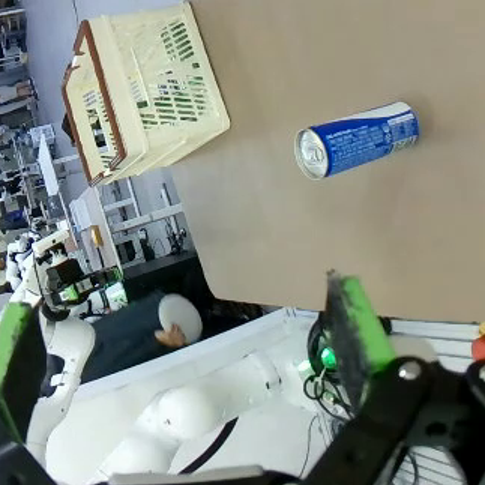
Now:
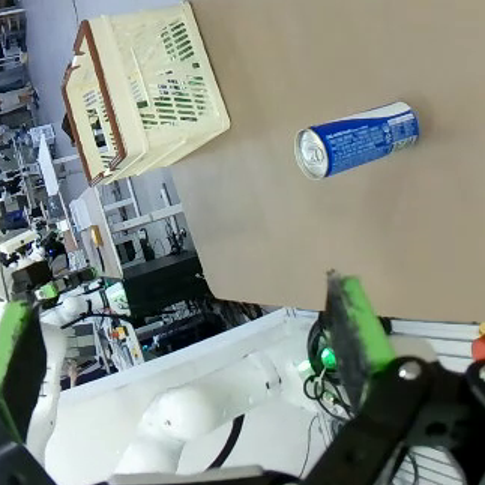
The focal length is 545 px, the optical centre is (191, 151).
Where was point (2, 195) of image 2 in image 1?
[2, 196]
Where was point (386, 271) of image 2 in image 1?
[386, 271]
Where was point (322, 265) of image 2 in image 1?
[322, 265]
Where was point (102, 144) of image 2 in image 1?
[102, 144]
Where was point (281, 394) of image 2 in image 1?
[281, 394]
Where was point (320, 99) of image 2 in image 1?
[320, 99]
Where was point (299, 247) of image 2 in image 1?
[299, 247]
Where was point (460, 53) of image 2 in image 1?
[459, 53]
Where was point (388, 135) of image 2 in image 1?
[387, 135]
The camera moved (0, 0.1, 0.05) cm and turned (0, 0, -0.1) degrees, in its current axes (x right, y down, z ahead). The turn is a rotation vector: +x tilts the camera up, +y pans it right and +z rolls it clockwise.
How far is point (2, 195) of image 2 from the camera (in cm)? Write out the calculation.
In image 1: (2, 196)
Lens distortion: too large to triangulate
Depth by eye: about 534.5 cm
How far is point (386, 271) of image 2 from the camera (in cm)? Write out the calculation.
In image 1: (386, 271)
Lens distortion: too large to triangulate
Depth by eye: about 66.3 cm
